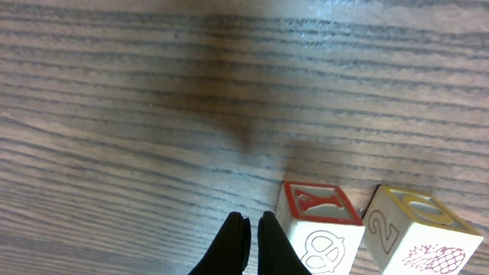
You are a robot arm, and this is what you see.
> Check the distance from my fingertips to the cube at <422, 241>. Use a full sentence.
The distance from the fingertips to the cube at <422, 241> is 73 mm.
